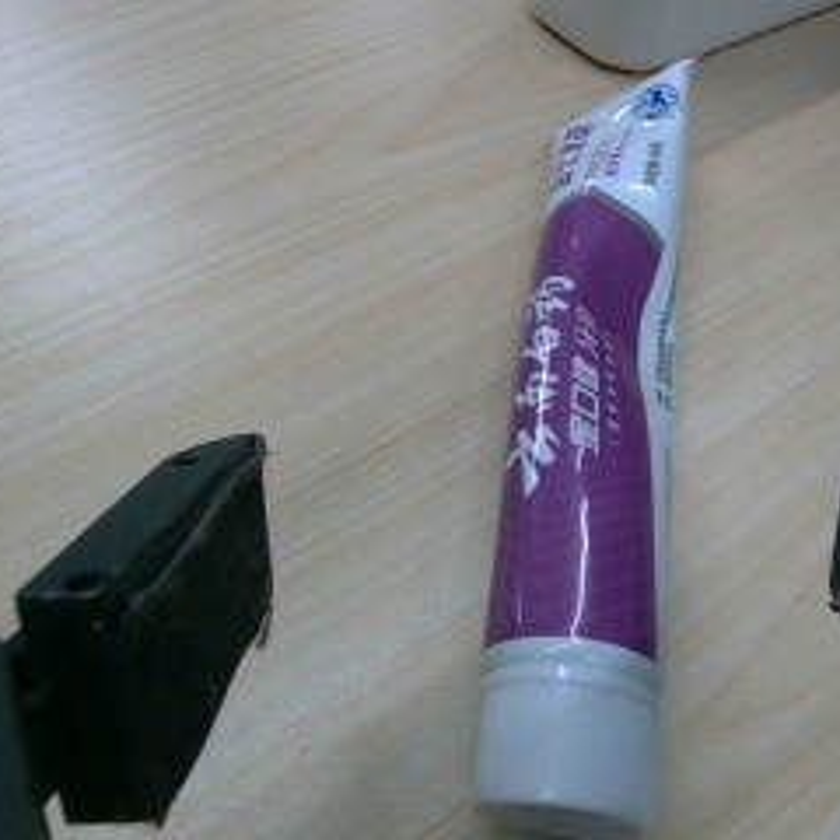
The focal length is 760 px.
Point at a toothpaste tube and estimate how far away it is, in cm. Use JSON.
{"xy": [568, 736], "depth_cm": 10.9}
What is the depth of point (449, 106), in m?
0.244
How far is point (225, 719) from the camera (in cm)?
13.2
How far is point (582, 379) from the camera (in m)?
0.145
